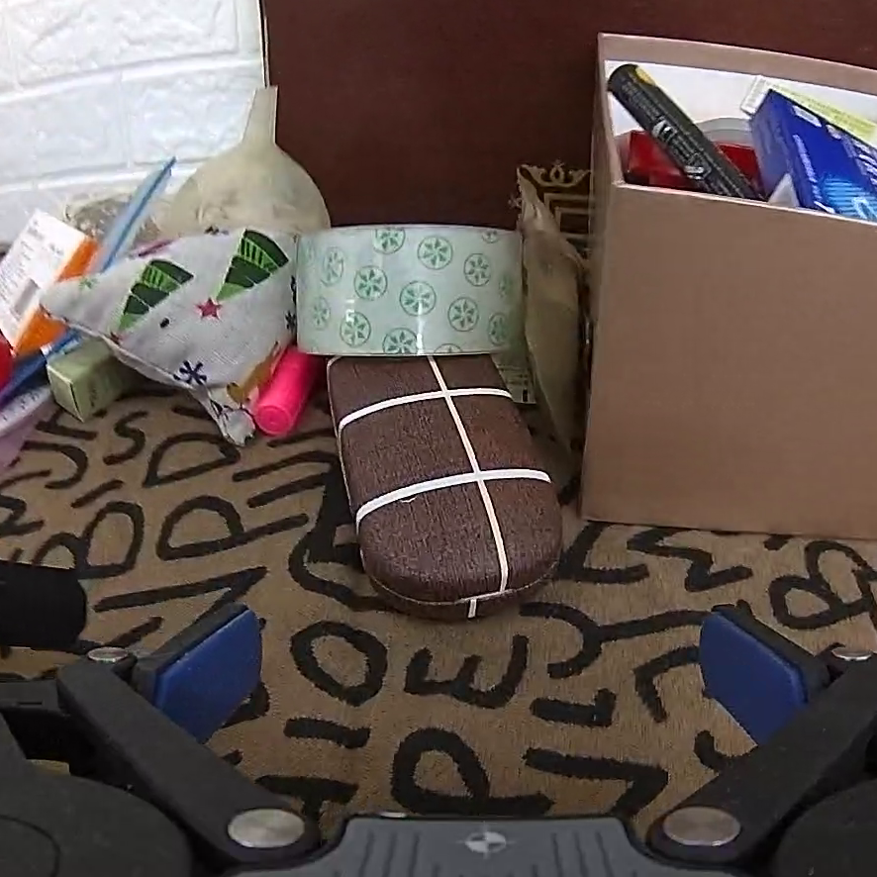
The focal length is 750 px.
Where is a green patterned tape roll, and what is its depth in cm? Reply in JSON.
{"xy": [412, 290], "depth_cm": 25.6}
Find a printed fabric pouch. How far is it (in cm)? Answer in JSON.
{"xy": [189, 310], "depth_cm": 26.8}
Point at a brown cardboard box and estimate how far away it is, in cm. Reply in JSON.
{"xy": [862, 389], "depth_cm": 20.2}
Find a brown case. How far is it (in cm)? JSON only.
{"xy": [446, 488], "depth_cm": 21.7}
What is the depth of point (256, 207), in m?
0.315
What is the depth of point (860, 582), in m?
0.226
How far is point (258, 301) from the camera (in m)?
0.288
